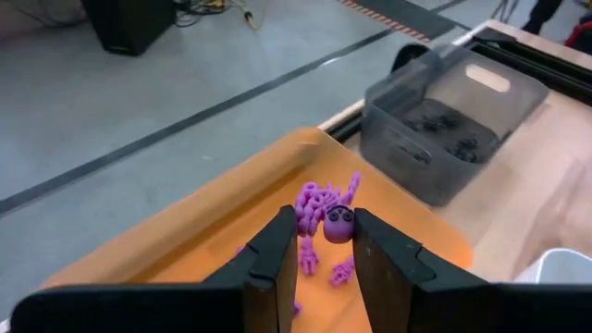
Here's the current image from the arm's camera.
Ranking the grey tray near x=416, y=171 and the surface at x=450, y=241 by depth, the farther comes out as the grey tray near x=416, y=171.
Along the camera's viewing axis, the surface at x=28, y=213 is 1.22 meters out.
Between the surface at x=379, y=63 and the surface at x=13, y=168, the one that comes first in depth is the surface at x=13, y=168.
